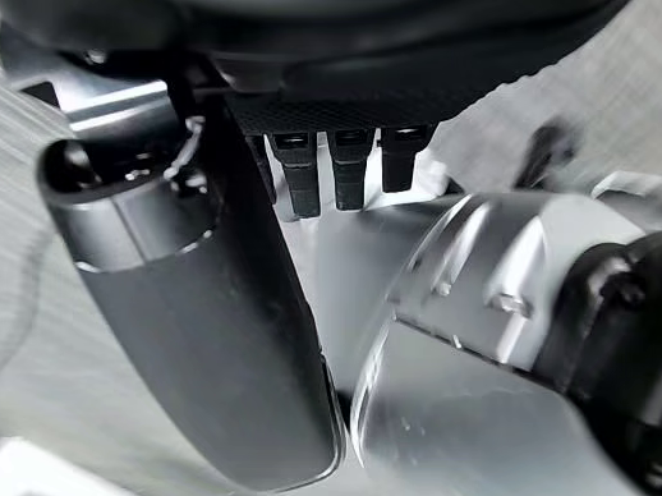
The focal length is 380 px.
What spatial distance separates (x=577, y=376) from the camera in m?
0.10

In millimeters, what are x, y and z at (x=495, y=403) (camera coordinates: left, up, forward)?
(-46, -44, 109)

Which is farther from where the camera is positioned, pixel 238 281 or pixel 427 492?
pixel 427 492

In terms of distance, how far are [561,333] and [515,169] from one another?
58.3cm

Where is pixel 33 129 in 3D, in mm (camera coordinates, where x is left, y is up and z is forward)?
(514, 204, 660)

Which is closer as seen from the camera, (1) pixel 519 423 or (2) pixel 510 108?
(1) pixel 519 423

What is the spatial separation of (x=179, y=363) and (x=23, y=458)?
4.088 feet

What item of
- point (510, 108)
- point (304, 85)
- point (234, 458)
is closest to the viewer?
point (304, 85)

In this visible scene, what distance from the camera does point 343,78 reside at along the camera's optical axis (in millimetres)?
65

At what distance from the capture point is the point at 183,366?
2.88 inches

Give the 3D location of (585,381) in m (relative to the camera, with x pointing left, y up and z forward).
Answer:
(-0.061, -0.032, 0.094)

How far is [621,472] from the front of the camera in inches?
2.53

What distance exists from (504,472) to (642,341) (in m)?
0.05

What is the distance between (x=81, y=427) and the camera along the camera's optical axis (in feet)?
3.12

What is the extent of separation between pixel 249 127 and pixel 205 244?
0.03 metres

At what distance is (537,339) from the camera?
117mm

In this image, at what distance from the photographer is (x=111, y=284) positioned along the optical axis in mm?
64

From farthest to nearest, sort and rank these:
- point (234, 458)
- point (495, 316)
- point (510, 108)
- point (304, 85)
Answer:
point (510, 108)
point (495, 316)
point (234, 458)
point (304, 85)

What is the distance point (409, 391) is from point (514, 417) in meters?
0.04

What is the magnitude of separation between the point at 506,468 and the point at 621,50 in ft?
2.24

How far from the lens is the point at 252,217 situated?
2.59 inches

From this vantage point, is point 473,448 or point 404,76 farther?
point 473,448

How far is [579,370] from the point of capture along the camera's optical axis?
9.7cm
